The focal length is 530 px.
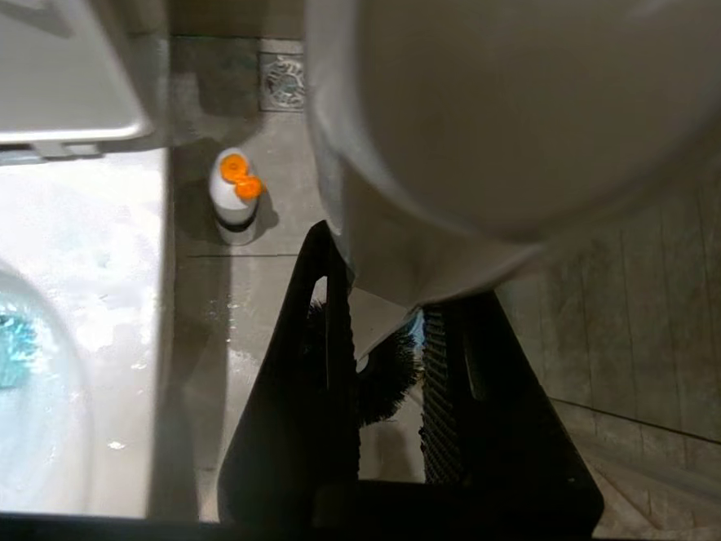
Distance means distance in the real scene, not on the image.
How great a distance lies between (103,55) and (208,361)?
22.88 inches

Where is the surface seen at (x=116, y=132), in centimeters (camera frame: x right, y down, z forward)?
(-17.3, -9.8, 36.2)

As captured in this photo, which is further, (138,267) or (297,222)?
(297,222)

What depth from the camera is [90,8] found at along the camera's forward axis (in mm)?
254

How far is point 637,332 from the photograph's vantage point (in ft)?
3.054

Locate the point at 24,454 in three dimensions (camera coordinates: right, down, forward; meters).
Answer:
(-0.337, 0.185, 0.511)

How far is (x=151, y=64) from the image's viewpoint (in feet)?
1.093

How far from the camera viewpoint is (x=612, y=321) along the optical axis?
3.034 ft

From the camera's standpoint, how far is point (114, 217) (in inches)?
15.73

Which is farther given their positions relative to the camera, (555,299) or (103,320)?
(555,299)

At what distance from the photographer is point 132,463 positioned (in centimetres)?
39.5

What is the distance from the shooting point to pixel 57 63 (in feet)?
0.940

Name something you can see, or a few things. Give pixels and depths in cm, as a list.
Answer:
- orange-capped bottle (236, 196): 59.1 cm

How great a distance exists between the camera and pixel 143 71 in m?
0.324

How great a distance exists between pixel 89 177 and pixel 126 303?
0.102 meters

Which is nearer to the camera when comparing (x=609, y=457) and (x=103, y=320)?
(x=103, y=320)

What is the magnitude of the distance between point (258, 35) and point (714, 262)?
895 millimetres

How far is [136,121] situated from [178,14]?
523 millimetres
